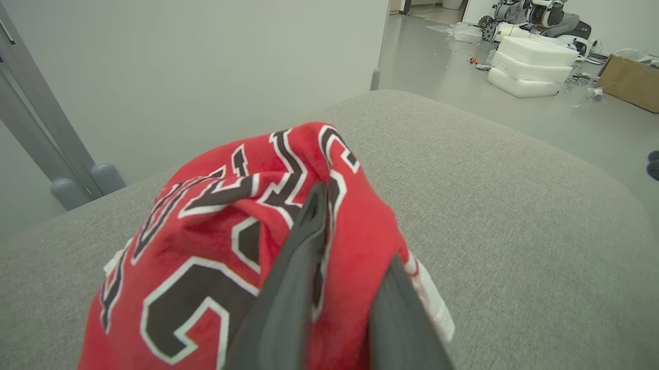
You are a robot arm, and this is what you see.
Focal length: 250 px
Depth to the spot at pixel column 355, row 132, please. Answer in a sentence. In camera coordinates, the spot at pixel column 355, row 132 has a depth of 37.5 cm.
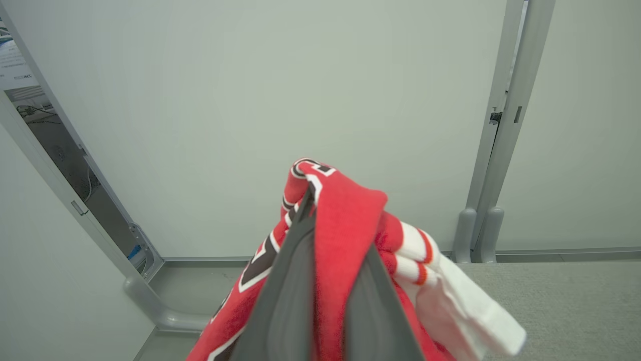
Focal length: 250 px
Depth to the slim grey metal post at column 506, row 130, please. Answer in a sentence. In camera coordinates, the slim grey metal post at column 506, row 130 has a depth of 48.4 cm.
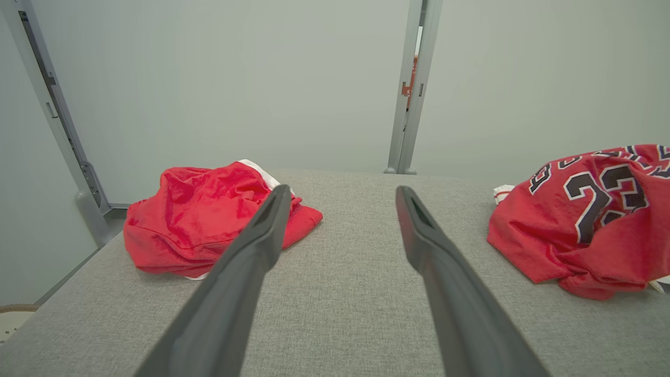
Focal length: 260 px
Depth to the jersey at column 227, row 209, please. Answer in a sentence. In camera coordinates, the jersey at column 227, row 209 has a depth of 29.7 cm.
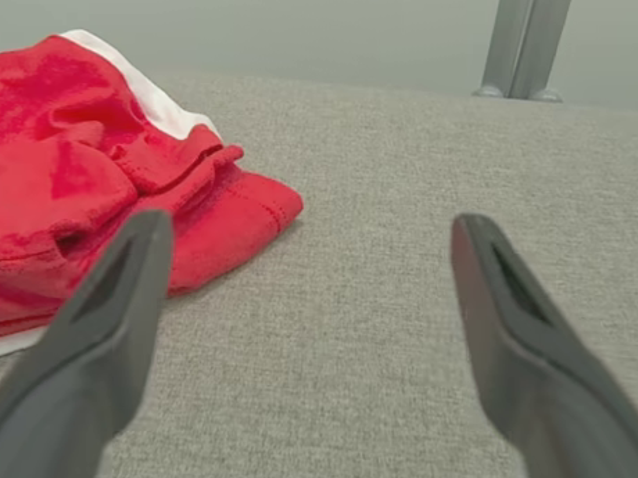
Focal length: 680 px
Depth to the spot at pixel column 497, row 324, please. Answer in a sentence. In camera coordinates, the spot at pixel column 497, row 324 has a depth of 8.5 cm.
